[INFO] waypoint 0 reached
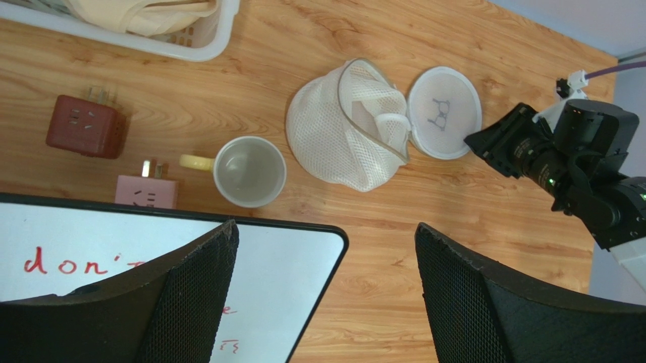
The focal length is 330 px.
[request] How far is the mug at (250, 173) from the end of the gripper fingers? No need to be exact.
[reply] 12 inches
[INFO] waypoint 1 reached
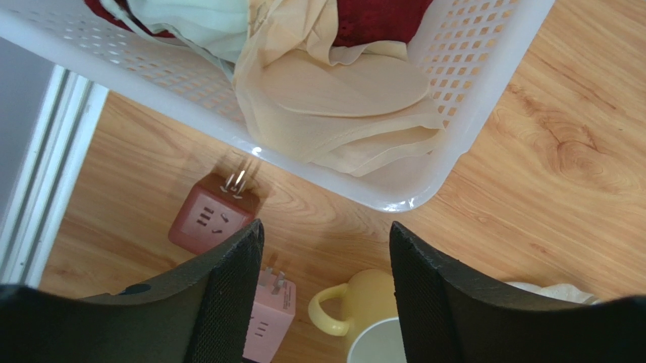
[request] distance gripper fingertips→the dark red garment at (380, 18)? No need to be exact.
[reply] 8 inches
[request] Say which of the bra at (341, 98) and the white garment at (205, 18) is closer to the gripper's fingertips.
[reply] The bra
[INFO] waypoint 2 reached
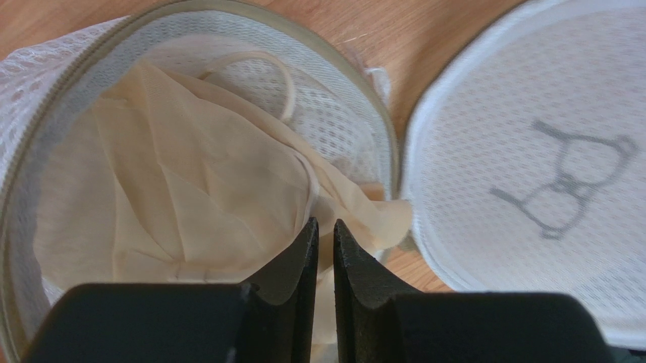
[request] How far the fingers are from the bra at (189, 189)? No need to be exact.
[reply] 3 inches
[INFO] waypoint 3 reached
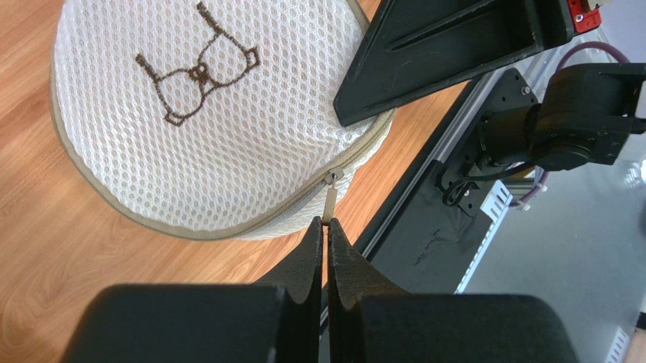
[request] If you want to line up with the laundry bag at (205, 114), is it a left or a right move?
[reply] Left
